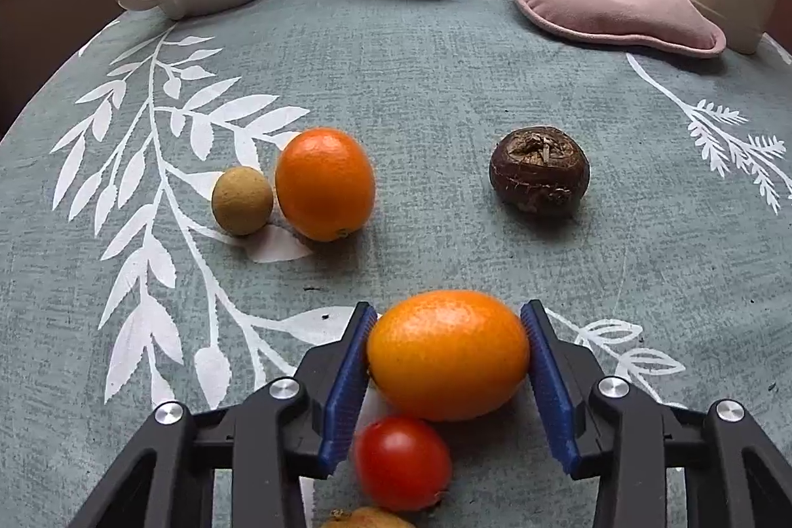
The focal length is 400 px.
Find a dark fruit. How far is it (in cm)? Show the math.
Position in the image: (538, 168)
Edge pixels: (496, 148), (584, 192)
Size in pixels = sqrt((584 - 496)^2 + (192 - 148)^2) = 98 px
Physical size: about 3.8 cm
Depth = focal length * physical size / size in pixels = 400 * 3.8 / 98 = 15.5 cm
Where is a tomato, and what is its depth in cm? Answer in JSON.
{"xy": [403, 463], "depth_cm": 8.2}
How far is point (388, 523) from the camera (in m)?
0.075
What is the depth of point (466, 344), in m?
0.092
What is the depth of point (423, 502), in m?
0.081
